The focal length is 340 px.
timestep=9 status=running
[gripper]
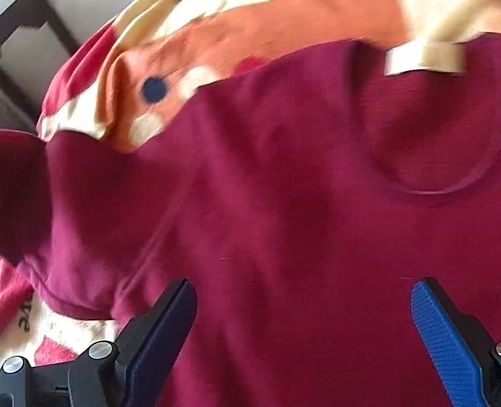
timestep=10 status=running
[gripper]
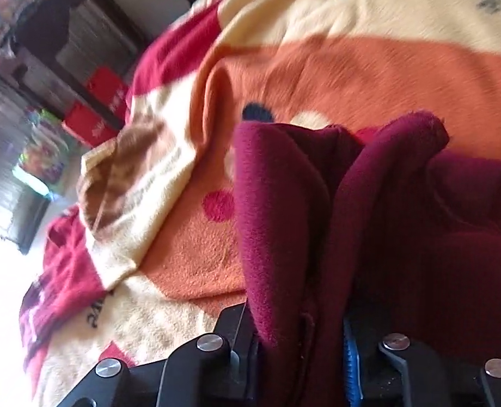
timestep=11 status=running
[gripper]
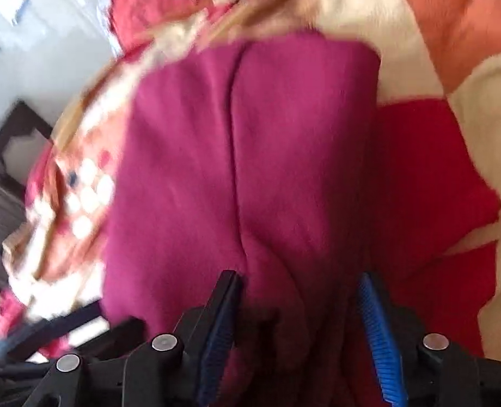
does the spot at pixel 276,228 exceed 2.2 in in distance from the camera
Yes.
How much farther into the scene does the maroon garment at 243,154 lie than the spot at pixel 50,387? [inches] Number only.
3.9
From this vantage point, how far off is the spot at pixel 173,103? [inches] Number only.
8.5
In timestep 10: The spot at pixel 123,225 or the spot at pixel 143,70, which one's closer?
spot at pixel 123,225
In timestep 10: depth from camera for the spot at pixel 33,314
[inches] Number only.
12.9
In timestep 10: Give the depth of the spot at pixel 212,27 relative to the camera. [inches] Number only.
12.1
